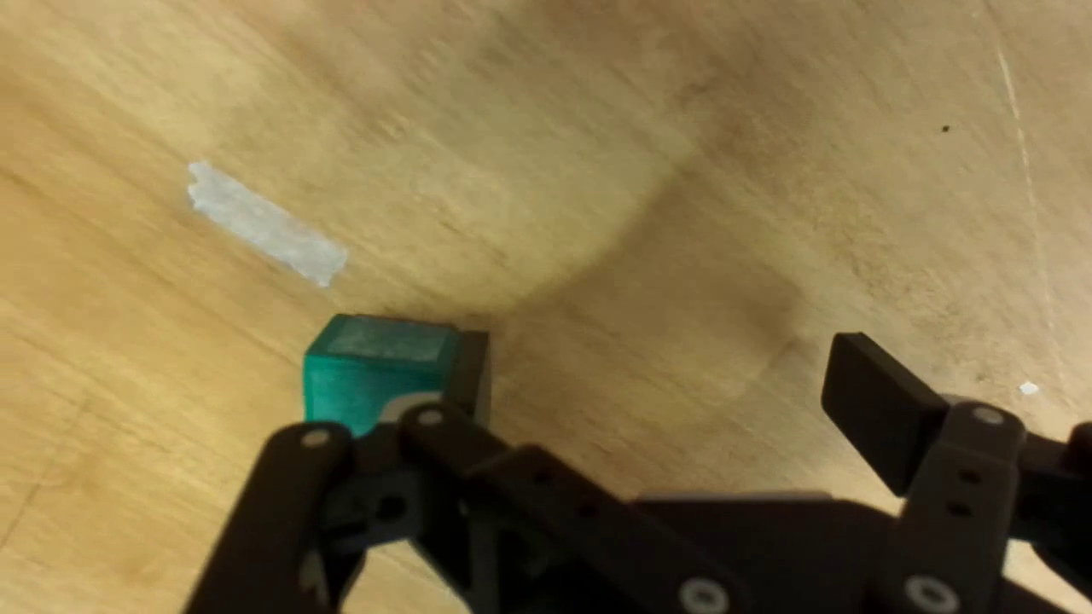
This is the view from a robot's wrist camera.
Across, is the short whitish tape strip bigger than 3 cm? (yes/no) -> No.
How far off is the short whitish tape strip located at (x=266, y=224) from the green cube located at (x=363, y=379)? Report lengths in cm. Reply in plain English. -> The segment joining the green cube and the short whitish tape strip has a length of 4.8 cm.
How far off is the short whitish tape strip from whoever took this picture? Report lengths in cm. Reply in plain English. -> The camera depth at the short whitish tape strip is 15.6 cm.
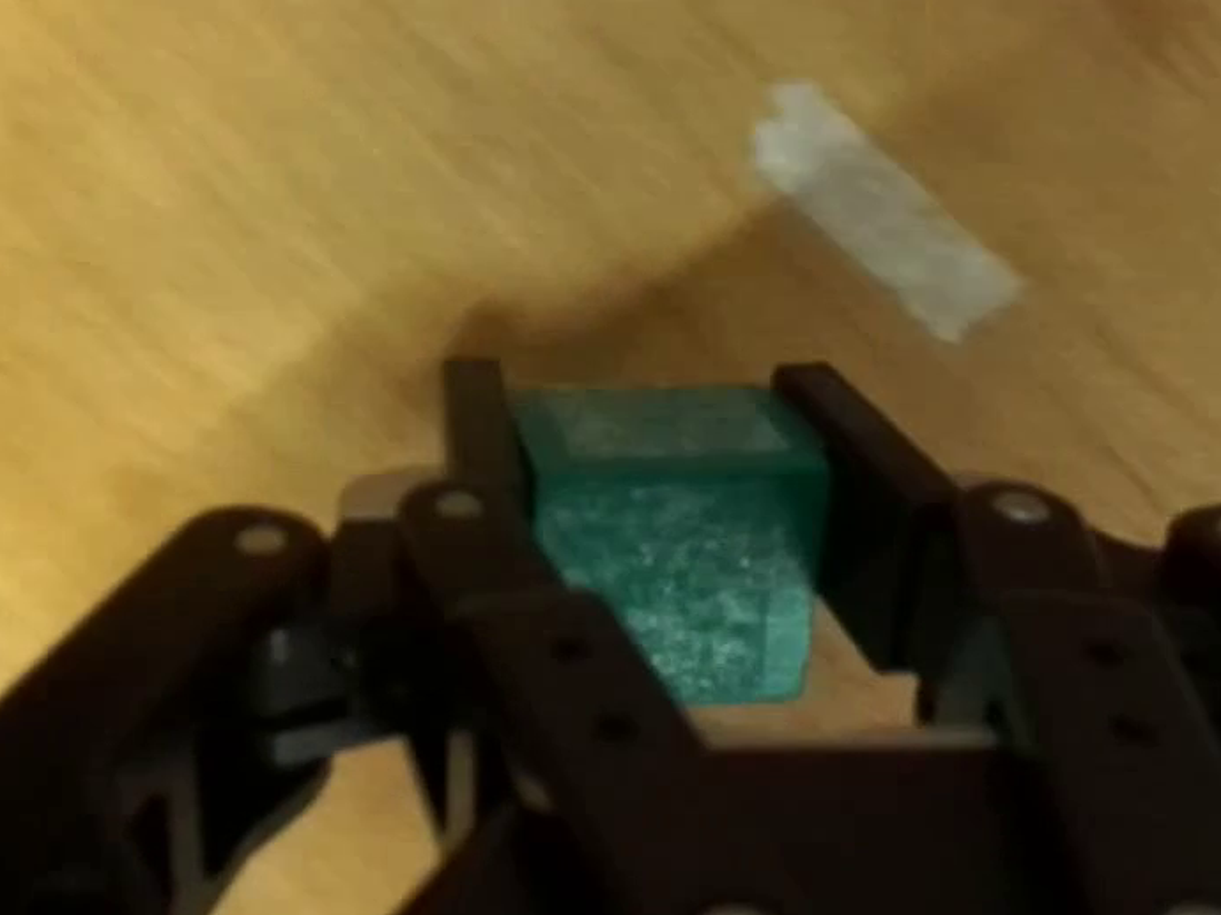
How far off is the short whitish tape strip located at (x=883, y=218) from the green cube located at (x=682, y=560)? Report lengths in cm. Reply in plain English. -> The segment joining the green cube and the short whitish tape strip has a length of 6.1 cm.
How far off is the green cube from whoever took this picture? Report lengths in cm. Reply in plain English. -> The camera depth at the green cube is 14.6 cm.
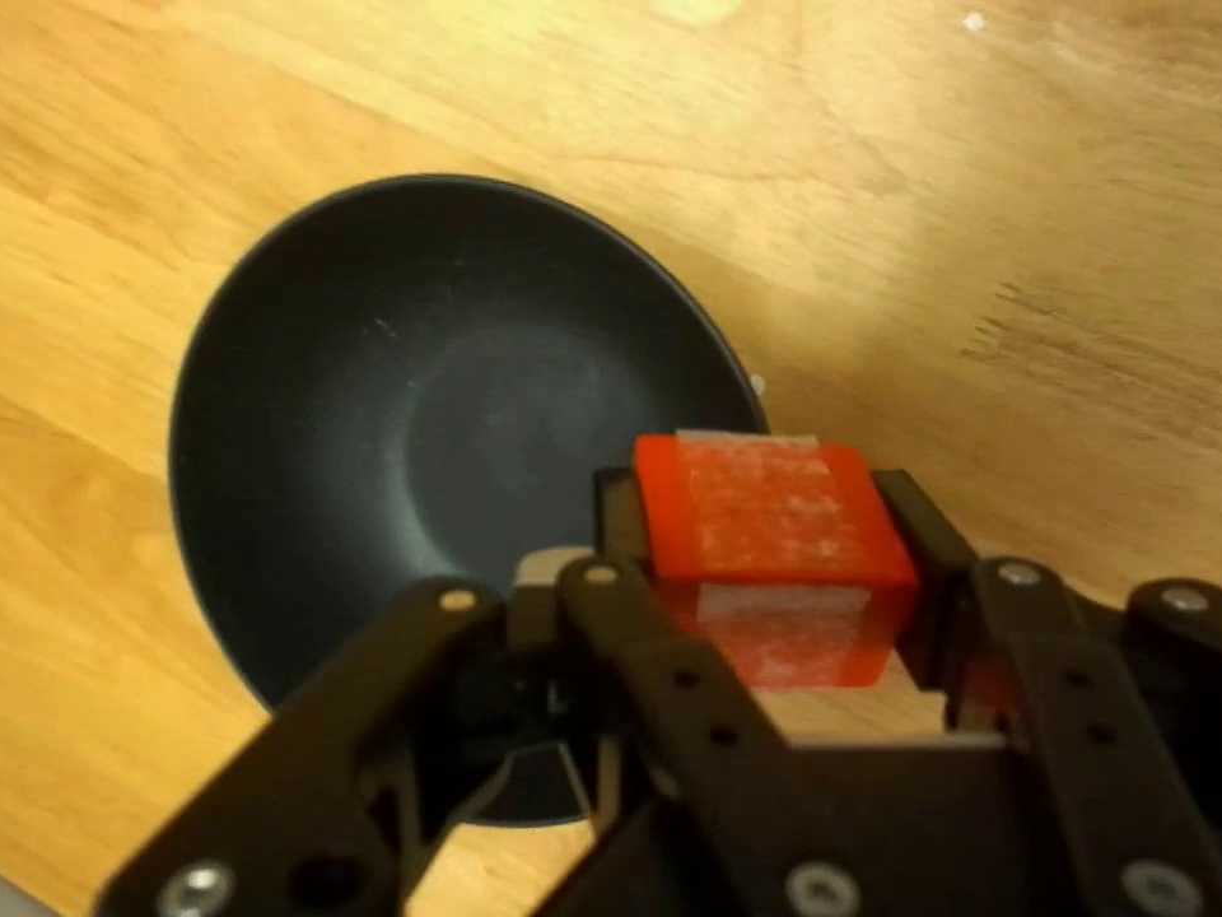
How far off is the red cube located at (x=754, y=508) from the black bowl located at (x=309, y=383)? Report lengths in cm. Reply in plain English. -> The segment joining the black bowl and the red cube has a length of 18.1 cm.
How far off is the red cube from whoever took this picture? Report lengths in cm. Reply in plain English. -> The camera depth at the red cube is 15.1 cm.
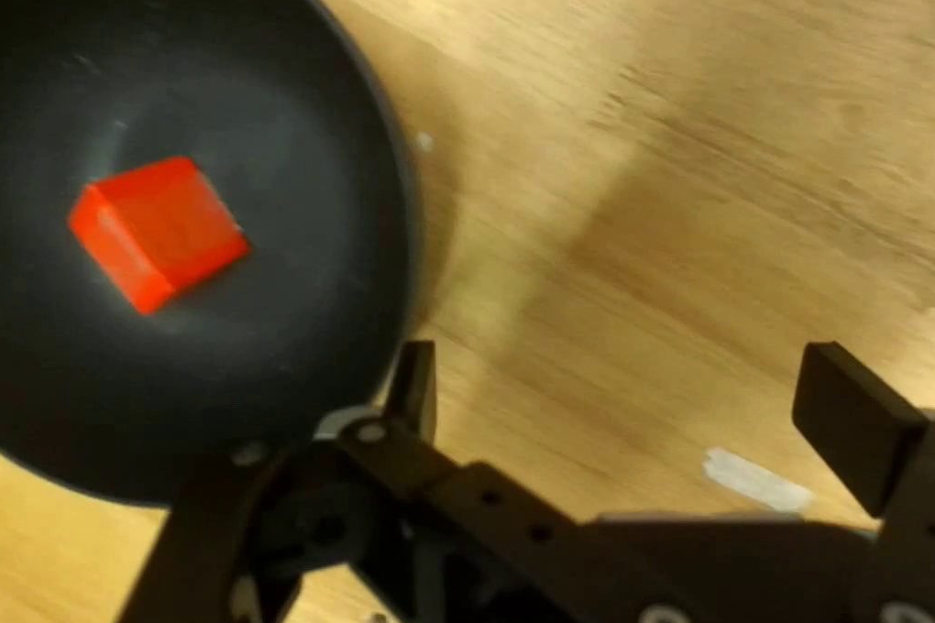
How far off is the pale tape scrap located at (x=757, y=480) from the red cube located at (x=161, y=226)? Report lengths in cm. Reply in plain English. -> The segment joining the red cube and the pale tape scrap has a length of 22.7 cm.
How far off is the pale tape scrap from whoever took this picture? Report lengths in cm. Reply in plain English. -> The camera depth at the pale tape scrap is 25.0 cm.
